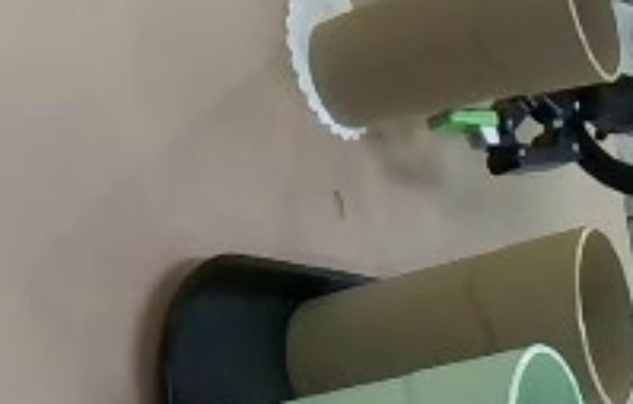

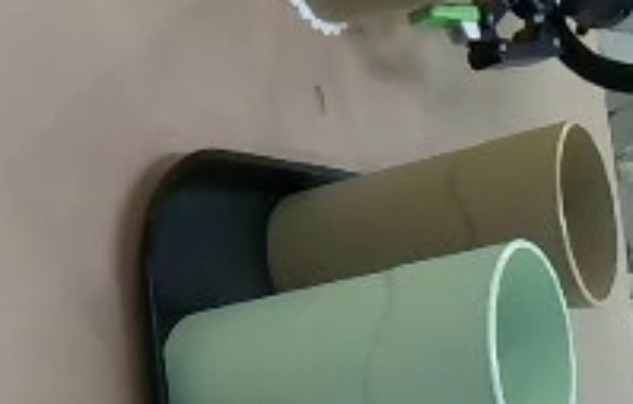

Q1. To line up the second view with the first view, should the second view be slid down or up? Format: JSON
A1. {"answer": "down"}

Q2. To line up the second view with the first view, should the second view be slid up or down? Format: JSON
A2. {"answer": "down"}

